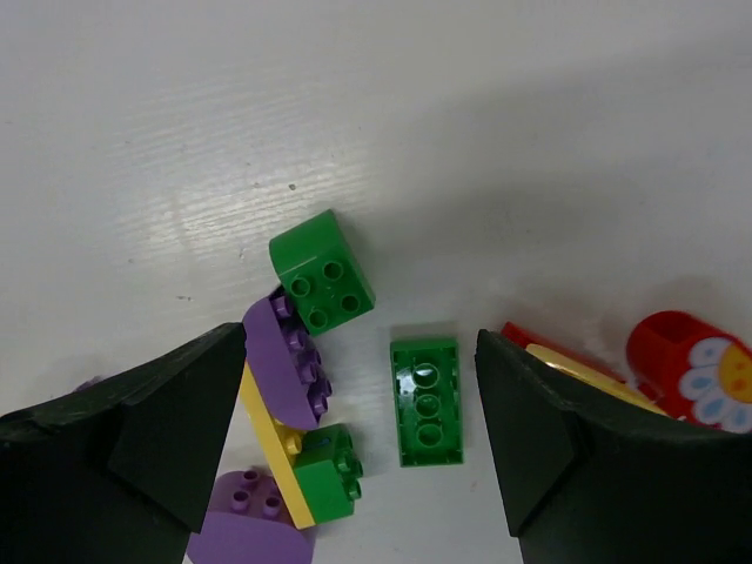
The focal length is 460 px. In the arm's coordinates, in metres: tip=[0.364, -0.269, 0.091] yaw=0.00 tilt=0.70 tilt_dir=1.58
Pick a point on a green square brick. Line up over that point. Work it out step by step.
Green square brick: at (321, 272)
Where the gripper would land: (364, 301)
Error right in the picture: about -0.019 m
Error up in the picture: about 0.013 m
Picture right, in the arm's axes = (cos(yaw), sin(yaw)) = (cos(0.00), sin(0.00)) = (1.000, 0.000)
Picture up, in the arm's axes = (-sin(yaw), cos(yaw)) = (0.000, 1.000)
Move = error right * picture right + error up * picture up = -0.019 * (1.000, 0.000) + 0.013 * (0.000, 1.000) = (-0.019, 0.013) m
New position = tip + move = (0.364, -0.269) + (-0.019, 0.013) = (0.345, -0.256) m
Distance to move = sqrt((-0.019)^2 + 0.013^2) = 0.023 m
Already lined up (within 0.02 m)? 0.023 >= 0.02, so no
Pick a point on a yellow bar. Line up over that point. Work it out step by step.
Yellow bar: at (269, 424)
Where the gripper would land: (364, 301)
Error right in the picture: about -0.042 m
Error up in the picture: about -0.056 m
Picture right, in the arm's axes = (cos(yaw), sin(yaw)) = (cos(0.00), sin(0.00)) = (1.000, 0.000)
Picture up, in the arm's axes = (-sin(yaw), cos(yaw)) = (0.000, 1.000)
Move = error right * picture right + error up * picture up = -0.042 * (1.000, 0.000) + (-0.056) * (0.000, 1.000) = (-0.042, -0.056) m
New position = tip + move = (0.364, -0.269) + (-0.042, -0.056) = (0.322, -0.325) m
Distance to move = sqrt((-0.042)^2 + (-0.056)^2) = 0.070 m
Already lined up (within 0.02 m)? 0.070 >= 0.02, so no
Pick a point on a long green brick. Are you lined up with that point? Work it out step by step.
Long green brick: at (425, 398)
Where the gripper would land: (364, 301)
Error right in the picture: about 0.030 m
Error up in the picture: about -0.051 m
Picture right, in the arm's axes = (cos(yaw), sin(yaw)) = (cos(0.00), sin(0.00)) = (1.000, 0.000)
Picture up, in the arm's axes = (-sin(yaw), cos(yaw)) = (0.000, 1.000)
Move = error right * picture right + error up * picture up = 0.030 * (1.000, 0.000) + (-0.051) * (0.000, 1.000) = (0.030, -0.051) m
New position = tip + move = (0.364, -0.269) + (0.030, -0.051) = (0.394, -0.320) m
Distance to move = sqrt(0.030^2 + (-0.051)^2) = 0.059 m
Lined up (within 0.02 m)? 0.059 >= 0.02, so no
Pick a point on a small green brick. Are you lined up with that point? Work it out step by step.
Small green brick: at (329, 470)
Where the gripper would land: (364, 301)
Error right in the picture: about -0.016 m
Error up in the picture: about -0.078 m
Picture right, in the arm's axes = (cos(yaw), sin(yaw)) = (cos(0.00), sin(0.00)) = (1.000, 0.000)
Picture up, in the arm's axes = (-sin(yaw), cos(yaw)) = (0.000, 1.000)
Move = error right * picture right + error up * picture up = -0.016 * (1.000, 0.000) + (-0.078) * (0.000, 1.000) = (-0.016, -0.078) m
New position = tip + move = (0.364, -0.269) + (-0.016, -0.078) = (0.348, -0.347) m
Distance to move = sqrt((-0.016)^2 + (-0.078)^2) = 0.080 m
Lined up (within 0.02 m)? 0.080 >= 0.02, so no
